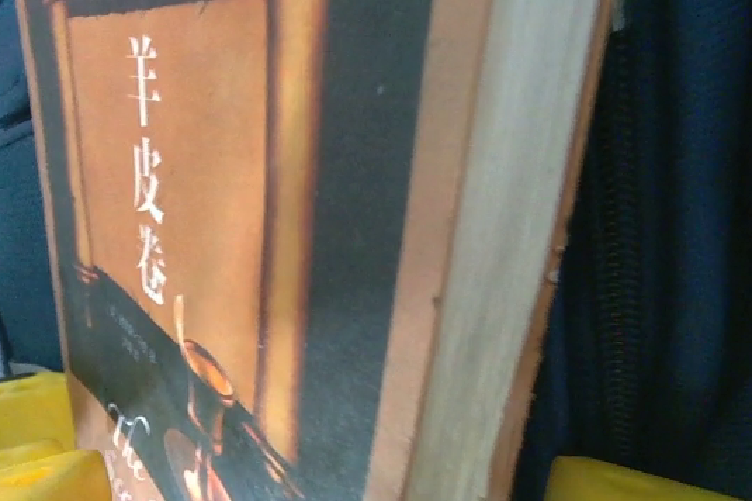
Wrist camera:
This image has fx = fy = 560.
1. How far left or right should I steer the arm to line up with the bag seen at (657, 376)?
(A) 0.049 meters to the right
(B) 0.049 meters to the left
A
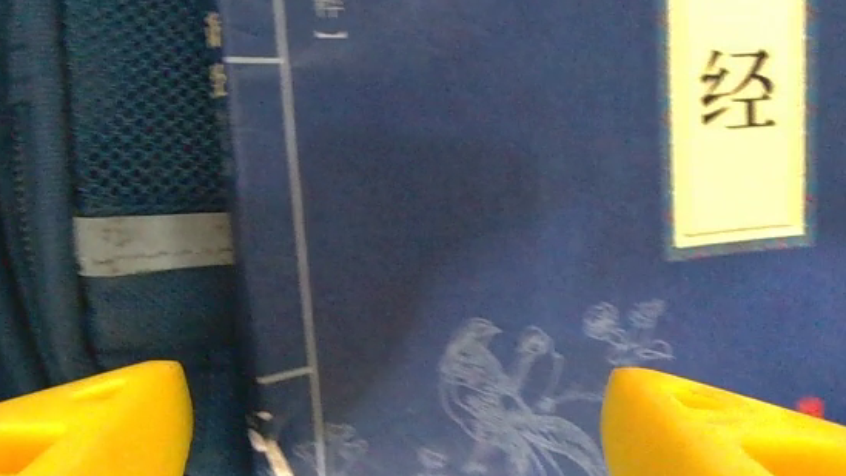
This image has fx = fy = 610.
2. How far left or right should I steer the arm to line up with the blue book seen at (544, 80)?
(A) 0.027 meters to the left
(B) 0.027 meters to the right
B
